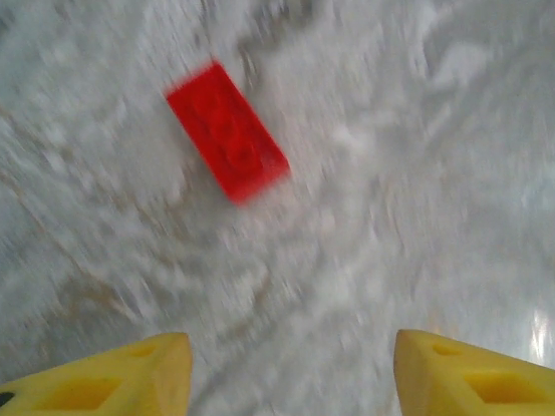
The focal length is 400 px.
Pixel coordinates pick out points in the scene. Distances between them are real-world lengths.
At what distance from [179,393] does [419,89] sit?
0.178 meters

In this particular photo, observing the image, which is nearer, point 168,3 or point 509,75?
point 509,75

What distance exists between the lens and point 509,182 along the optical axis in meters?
0.183

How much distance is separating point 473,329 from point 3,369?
22.3cm

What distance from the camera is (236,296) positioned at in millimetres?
187

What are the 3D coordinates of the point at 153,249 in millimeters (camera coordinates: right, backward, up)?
(-62, -198, -20)

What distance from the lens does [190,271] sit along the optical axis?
0.193 metres

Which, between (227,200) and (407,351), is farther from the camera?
(227,200)

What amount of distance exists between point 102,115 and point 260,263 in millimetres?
121

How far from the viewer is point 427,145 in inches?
7.55

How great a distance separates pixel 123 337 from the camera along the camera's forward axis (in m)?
0.189

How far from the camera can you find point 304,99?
20.5 cm

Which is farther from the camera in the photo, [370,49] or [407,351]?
[370,49]

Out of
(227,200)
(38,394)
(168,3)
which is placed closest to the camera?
(38,394)

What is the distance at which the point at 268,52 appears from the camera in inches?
8.44

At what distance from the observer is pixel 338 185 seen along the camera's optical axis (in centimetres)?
19.3

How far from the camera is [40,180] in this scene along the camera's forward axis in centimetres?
21.4

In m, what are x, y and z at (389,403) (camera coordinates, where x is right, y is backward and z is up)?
(0.049, -0.169, -0.085)

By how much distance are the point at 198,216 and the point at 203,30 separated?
10.8 cm

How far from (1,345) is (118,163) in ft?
0.350

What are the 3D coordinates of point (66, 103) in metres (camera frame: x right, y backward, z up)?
(-0.119, -0.223, 0.059)

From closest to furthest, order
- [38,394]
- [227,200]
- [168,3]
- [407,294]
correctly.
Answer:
[38,394] < [407,294] < [227,200] < [168,3]

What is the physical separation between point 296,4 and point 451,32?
0.279 feet
